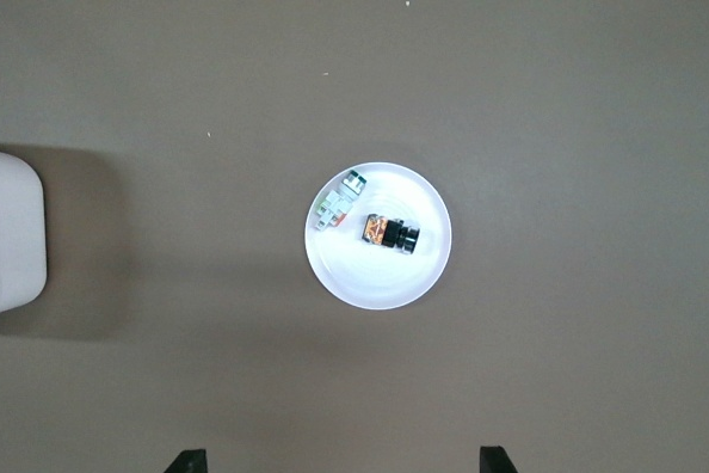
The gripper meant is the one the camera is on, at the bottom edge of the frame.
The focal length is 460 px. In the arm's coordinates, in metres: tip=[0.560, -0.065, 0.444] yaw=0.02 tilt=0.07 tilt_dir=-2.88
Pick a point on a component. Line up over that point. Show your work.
Component: at (332, 209)
Spot straight below the gripper: (385, 289)
Error right in the image ~ -0.062 m
Error up in the image ~ 0.102 m
Image right, in the arm's axes = (cos(yaw), sin(yaw)) = (cos(0.02), sin(0.02)) = (1.000, 0.020)
Image up, in the arm's axes = (-sin(yaw), cos(yaw)) = (-0.020, 1.000)
Move = error right * image right + error up * image up = -0.062 * (1.000, 0.020) + 0.102 * (-0.020, 1.000) = (-0.064, 0.101) m
Target = tip + move = (0.560, -0.065) + (-0.064, 0.101) = (0.496, 0.036) m
Distance to move = sqrt((-0.064)**2 + 0.101**2) = 0.120 m
Lined up already (within 0.02 m)? 0.120 >= 0.02, so no
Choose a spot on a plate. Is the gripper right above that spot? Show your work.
Plate: at (375, 277)
Spot straight below the gripper: (385, 289)
Error right in the image ~ -0.013 m
Error up in the image ~ 0.015 m
Image right, in the arm's axes = (cos(yaw), sin(yaw)) = (cos(0.02), sin(0.02)) = (1.000, 0.020)
Image up, in the arm's axes = (-sin(yaw), cos(yaw)) = (-0.020, 1.000)
Move = error right * image right + error up * image up = -0.013 * (1.000, 0.020) + 0.015 * (-0.020, 1.000) = (-0.013, 0.015) m
Target = tip + move = (0.560, -0.065) + (-0.013, 0.015) = (0.547, -0.050) m
Distance to move = sqrt((-0.013)**2 + 0.015**2) = 0.01985 m
Lined up (within 0.02 m)? 0.01985 < 0.02, so yes
